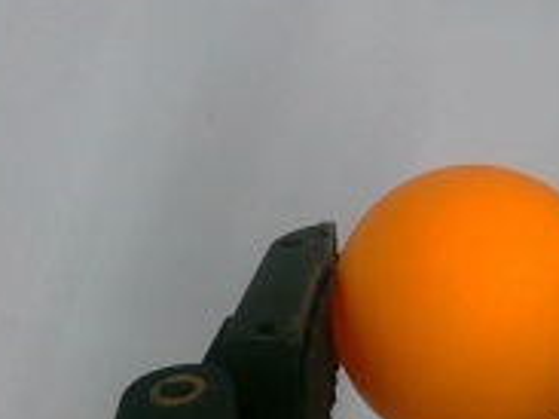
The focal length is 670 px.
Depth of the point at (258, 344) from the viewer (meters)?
I'd estimate 0.066 meters.
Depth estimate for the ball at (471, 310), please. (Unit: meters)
I'd estimate 0.070 meters.
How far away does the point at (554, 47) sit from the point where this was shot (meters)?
About 0.281 meters.
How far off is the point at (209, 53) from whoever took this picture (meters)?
I'd say 0.317 meters.
